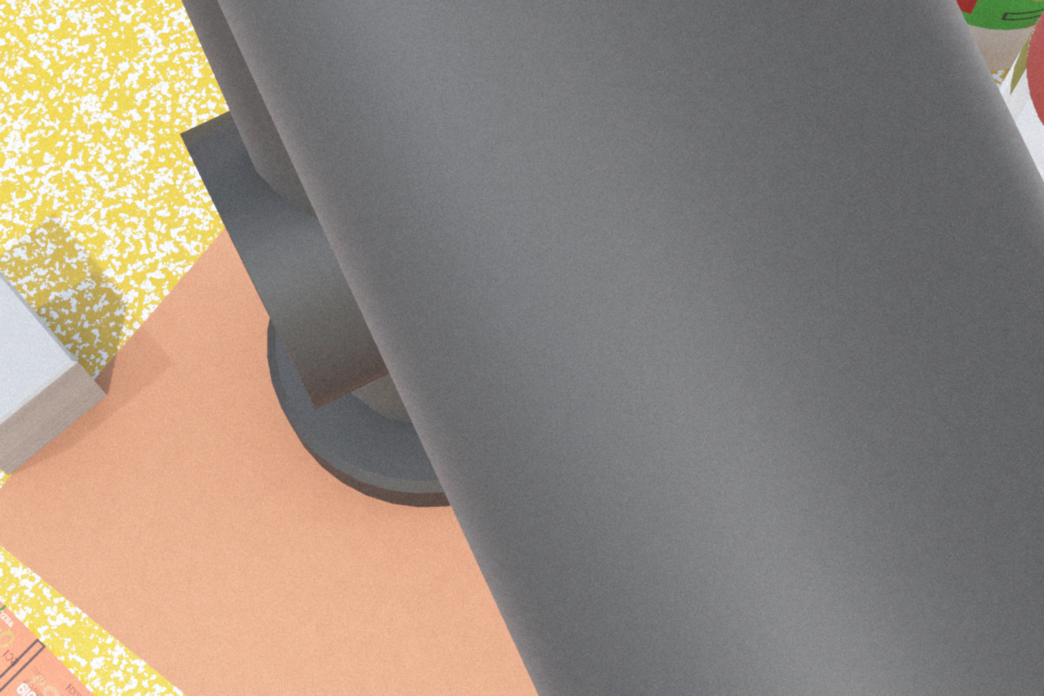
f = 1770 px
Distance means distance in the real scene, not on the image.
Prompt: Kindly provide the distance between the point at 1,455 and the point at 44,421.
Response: 2.2 centimeters

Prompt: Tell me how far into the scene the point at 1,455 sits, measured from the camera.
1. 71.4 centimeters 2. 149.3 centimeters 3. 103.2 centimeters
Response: 1. 71.4 centimeters

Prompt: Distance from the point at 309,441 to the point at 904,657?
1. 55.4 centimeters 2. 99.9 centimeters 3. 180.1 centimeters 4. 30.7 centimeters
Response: 1. 55.4 centimeters

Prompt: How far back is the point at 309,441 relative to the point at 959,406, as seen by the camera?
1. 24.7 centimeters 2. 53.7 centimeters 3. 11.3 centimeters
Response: 2. 53.7 centimeters

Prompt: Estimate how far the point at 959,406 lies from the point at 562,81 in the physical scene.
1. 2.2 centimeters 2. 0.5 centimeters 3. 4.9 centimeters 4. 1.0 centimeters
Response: 3. 4.9 centimeters

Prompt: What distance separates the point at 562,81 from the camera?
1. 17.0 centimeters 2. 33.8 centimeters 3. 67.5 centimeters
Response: 1. 17.0 centimeters

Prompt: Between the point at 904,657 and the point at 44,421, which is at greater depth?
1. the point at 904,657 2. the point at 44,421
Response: 2. the point at 44,421

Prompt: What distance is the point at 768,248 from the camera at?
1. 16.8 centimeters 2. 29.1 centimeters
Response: 1. 16.8 centimeters

